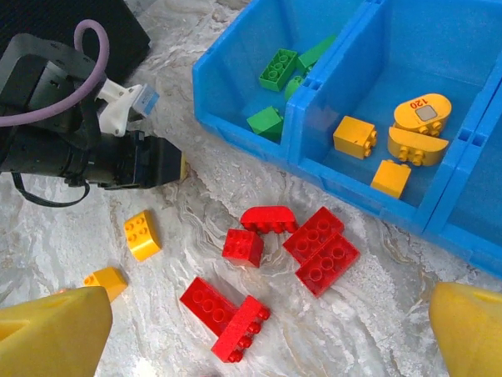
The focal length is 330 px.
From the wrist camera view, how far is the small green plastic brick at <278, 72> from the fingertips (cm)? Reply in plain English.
The small green plastic brick at <278, 72> sits 43 cm from the gripper's fingertips.
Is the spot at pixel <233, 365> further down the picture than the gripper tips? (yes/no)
Yes.
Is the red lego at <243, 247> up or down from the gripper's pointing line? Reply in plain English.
To aim directly at the red lego at <243, 247>, the end effector must shift, in its own frame, down.
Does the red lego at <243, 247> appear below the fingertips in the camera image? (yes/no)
No.
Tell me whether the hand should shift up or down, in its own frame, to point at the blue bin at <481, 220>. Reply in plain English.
In the gripper's frame, pointing straight at the blue bin at <481, 220> requires the gripper to move down.
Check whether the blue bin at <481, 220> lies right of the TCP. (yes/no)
Yes.
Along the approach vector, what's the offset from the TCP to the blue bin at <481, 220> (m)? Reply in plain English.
The gripper's remaining advance to be level with the blue bin at <481, 220> is 0.21 m.
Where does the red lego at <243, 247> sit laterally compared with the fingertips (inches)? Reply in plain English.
Measured left/right from the fingertips, the red lego at <243, 247> sits 1 in left.
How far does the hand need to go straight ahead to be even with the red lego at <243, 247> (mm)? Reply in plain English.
The axial distance from the jaws to the red lego at <243, 247> is 210 mm.
